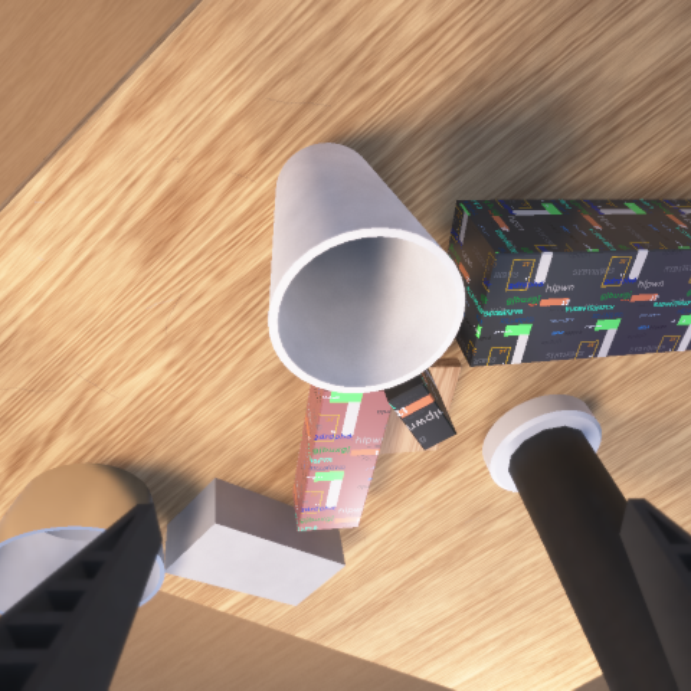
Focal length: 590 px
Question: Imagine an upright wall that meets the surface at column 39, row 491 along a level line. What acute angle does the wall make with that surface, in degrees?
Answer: Approximately 14°.

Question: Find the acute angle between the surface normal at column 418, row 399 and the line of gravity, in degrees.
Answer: Approximately 0°.

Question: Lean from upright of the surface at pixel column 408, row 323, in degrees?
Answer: Approximately 6°.

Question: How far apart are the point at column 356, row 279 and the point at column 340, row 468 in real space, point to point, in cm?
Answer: Approximately 14 cm.

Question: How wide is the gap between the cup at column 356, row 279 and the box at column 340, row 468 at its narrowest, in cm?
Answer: Approximately 7 cm.

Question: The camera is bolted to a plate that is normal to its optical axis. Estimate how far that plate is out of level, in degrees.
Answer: Approximately 39°.

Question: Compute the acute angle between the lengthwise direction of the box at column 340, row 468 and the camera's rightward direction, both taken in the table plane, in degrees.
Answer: Approximately 81°.

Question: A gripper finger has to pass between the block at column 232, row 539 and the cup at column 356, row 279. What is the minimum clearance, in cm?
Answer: Approximately 19 cm.

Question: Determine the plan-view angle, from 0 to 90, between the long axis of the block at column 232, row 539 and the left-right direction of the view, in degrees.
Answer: Approximately 42°.

